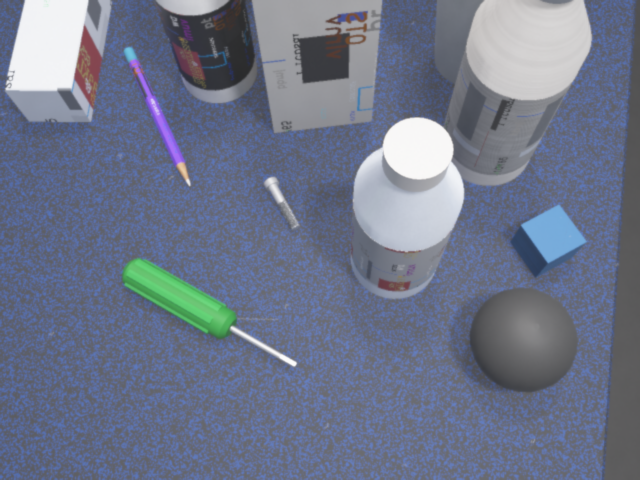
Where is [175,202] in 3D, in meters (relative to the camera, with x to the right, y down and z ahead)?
(-0.094, -0.024, 0.440)

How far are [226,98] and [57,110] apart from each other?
112 mm

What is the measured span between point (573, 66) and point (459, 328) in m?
0.16

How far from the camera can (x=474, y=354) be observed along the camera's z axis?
14.55 inches

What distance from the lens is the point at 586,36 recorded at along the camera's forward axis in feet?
1.08

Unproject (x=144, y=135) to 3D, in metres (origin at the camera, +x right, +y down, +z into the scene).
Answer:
(-0.119, -0.071, 0.459)

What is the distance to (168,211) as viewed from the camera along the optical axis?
437mm

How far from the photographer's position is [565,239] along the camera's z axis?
1.295ft

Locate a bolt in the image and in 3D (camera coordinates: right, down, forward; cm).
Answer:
[281,202], at (-2.4, -2.4, 43.0)

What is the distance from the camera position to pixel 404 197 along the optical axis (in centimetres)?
30.7

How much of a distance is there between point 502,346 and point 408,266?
2.49 inches

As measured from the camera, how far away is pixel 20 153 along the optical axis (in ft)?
1.50

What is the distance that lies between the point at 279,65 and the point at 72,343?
0.21m

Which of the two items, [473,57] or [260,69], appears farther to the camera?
[260,69]

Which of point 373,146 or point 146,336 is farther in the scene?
point 373,146

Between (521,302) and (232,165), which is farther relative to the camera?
(232,165)

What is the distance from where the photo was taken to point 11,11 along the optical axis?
19.70 inches

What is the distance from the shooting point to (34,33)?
0.44 m

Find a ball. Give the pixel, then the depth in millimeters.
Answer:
[523, 339], 345 millimeters
